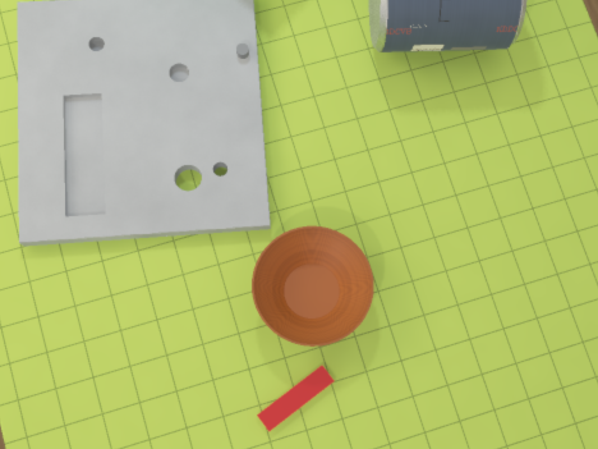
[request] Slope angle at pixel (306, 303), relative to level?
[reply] about 0 deg
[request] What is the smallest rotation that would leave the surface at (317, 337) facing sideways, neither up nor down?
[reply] about 43 deg
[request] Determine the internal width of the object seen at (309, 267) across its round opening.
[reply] about 9 cm
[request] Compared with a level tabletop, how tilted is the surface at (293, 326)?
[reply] about 47 deg
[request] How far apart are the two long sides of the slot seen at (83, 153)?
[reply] about 3 cm
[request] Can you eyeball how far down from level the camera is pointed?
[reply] about 75 deg
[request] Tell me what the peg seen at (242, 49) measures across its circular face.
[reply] about 1 cm
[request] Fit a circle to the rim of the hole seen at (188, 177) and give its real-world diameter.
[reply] about 2 cm
